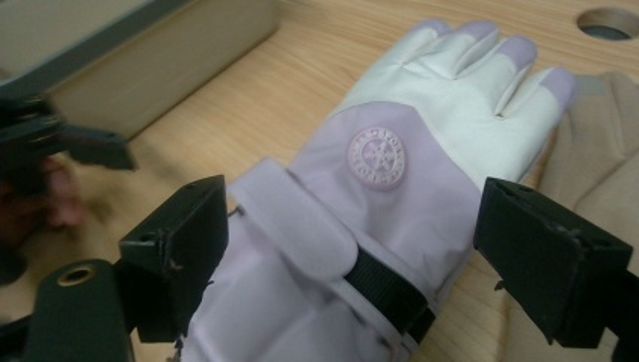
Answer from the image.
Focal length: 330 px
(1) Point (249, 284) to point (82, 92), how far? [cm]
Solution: approximately 20.8 cm
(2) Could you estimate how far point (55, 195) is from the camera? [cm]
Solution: approximately 21.2 cm
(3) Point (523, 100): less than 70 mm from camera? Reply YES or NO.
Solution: NO
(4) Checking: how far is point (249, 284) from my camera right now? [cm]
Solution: approximately 13.2 cm
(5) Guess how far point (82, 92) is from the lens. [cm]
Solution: approximately 23.7 cm
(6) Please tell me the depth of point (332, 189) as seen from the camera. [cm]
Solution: approximately 15.2 cm
